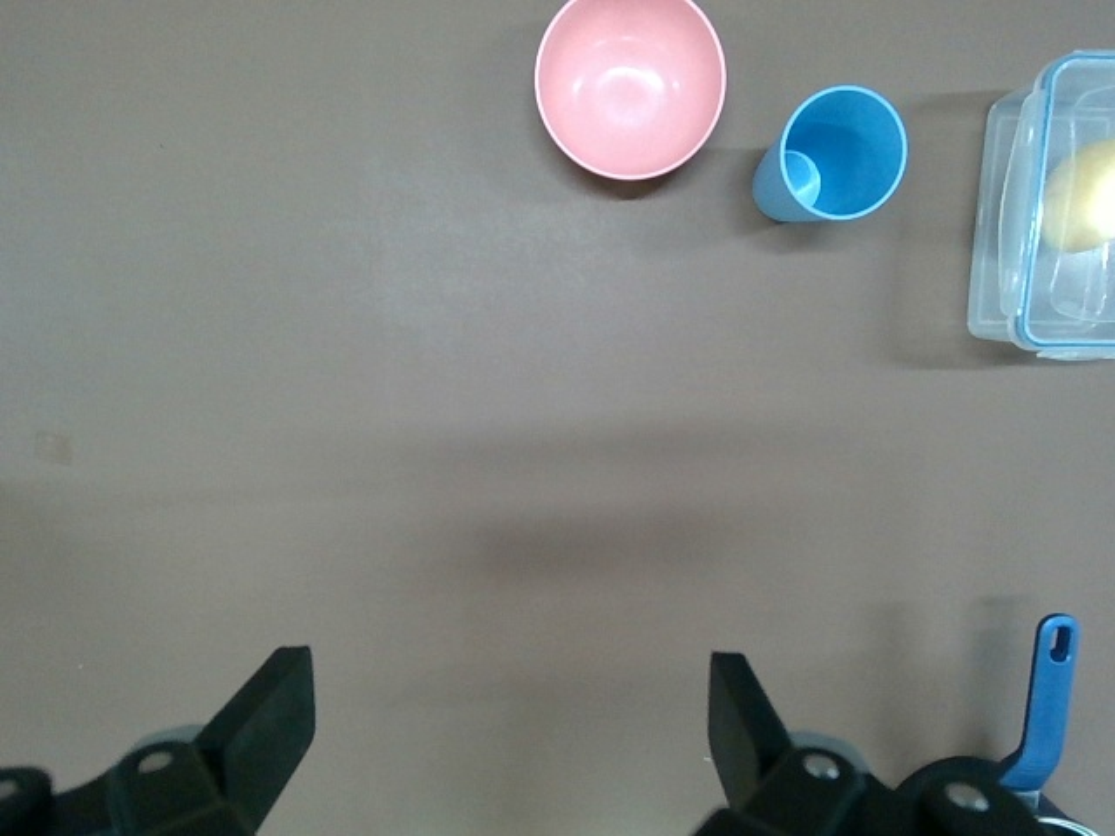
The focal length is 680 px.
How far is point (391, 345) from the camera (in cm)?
54.8
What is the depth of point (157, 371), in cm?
54.6
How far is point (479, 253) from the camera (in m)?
0.54
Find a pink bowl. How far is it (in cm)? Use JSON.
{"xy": [631, 82], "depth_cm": 51.0}
